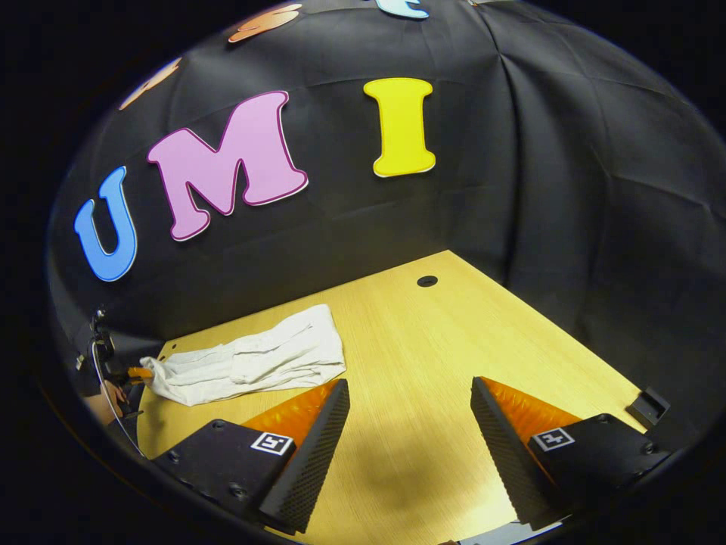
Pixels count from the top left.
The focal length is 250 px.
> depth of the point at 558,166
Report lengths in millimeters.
about 474 mm
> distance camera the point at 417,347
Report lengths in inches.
about 17.5 in
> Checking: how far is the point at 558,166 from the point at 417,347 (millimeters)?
about 710 mm
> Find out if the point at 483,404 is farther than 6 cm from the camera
yes
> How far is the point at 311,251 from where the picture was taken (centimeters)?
about 64.3 cm
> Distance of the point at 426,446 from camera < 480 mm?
yes
